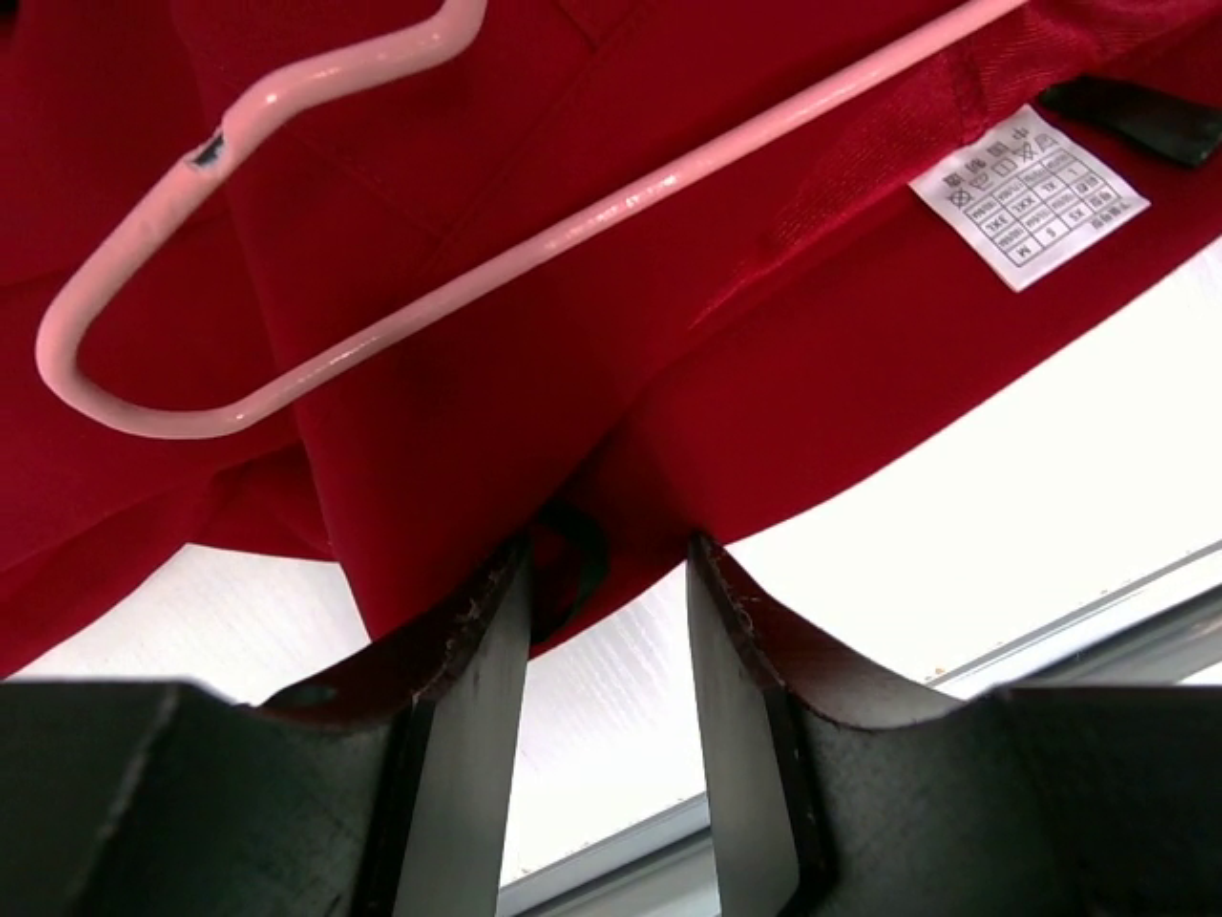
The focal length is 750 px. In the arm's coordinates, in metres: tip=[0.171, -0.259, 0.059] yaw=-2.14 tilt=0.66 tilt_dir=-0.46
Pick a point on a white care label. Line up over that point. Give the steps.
White care label: pixel (1030, 197)
Spot straight below the gripper: (613, 534)
Error right in the picture ≈ 0.081 m
Error up in the picture ≈ 0.068 m
Picture right, in the arm's axes = (cos(yaw), sin(yaw)) = (cos(-2.14), sin(-2.14)) = (-0.539, -0.842)
Picture up, in the arm's axes = (-sin(yaw), cos(yaw)) = (0.842, -0.539)
Move = error right * picture right + error up * picture up = 0.081 * (-0.539, -0.842) + 0.068 * (0.842, -0.539) = (0.014, -0.105) m
New position = tip + move = (0.171, -0.259) + (0.014, -0.105) = (0.185, -0.364) m
Length of the move = sqrt(0.014^2 + (-0.105)^2) = 0.106 m
Lined up before the move (within 0.02 m)? 0.106 >= 0.02, so no
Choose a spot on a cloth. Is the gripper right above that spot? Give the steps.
Cloth: pixel (478, 381)
Spot straight below the gripper: (613, 534)
Error right in the picture ≈ -0.023 m
Error up in the picture ≈ 0.035 m
Picture right, in the arm's axes = (cos(yaw), sin(yaw)) = (cos(-2.14), sin(-2.14)) = (-0.539, -0.842)
Picture up, in the arm's axes = (-sin(yaw), cos(yaw)) = (0.842, -0.539)
Move = error right * picture right + error up * picture up = -0.023 * (-0.539, -0.842) + 0.035 * (0.842, -0.539) = (0.042, 0.001) m
New position = tip + move = (0.171, -0.259) + (0.042, 0.001) = (0.213, -0.258) m
Length of the move = sqrt(0.042^2 + 0.001^2) = 0.042 m
Lined up (within 0.02 m)? 0.042 >= 0.02, so no
